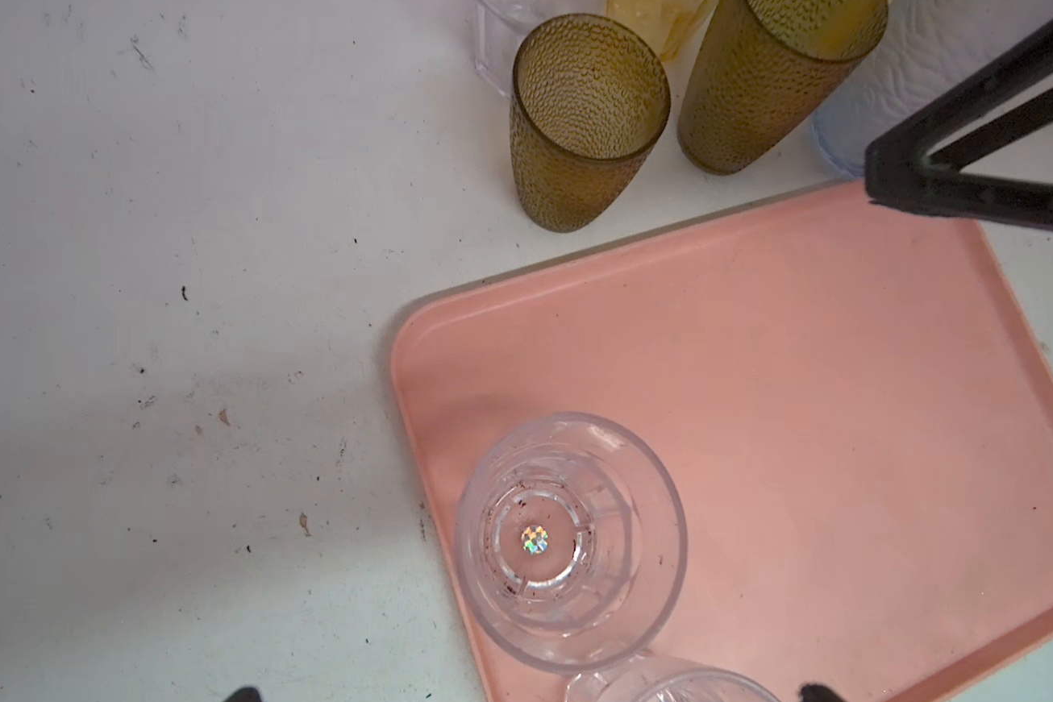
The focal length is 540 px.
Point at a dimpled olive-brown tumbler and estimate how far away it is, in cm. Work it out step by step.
Pixel: (588, 78)
Edge pixels: (510, 122), (665, 122)
Size in pixels = 665 − 510 = 155 px
Real size ≈ 7.5 cm
Distance from the camera = focal length × real size / size in pixels = 540 × 7.5 / 155 = 26.1 cm
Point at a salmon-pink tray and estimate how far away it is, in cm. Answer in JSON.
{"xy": [809, 344], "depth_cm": 32.0}
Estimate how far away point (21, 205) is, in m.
0.271
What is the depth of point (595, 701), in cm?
25.8
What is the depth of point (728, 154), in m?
0.319
